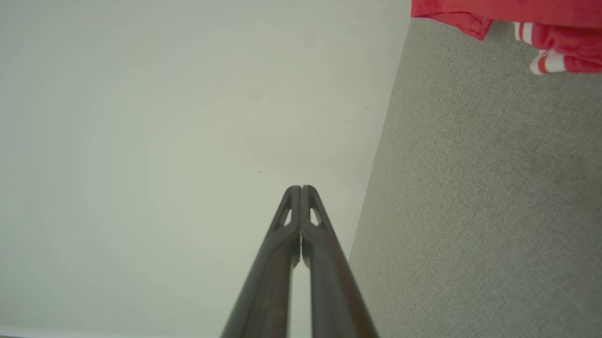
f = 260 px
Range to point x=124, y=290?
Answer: 725 mm
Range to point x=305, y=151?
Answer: 570 mm
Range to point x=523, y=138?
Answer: 148 mm
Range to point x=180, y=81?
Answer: 483 mm
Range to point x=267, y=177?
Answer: 594 mm
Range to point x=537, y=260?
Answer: 138 mm
